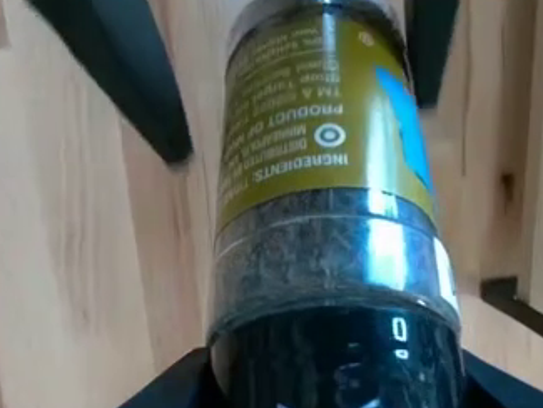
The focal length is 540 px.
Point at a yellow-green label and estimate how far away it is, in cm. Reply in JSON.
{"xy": [309, 126], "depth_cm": 9.8}
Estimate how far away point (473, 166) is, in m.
0.291
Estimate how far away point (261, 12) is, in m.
0.118
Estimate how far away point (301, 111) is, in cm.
10.0
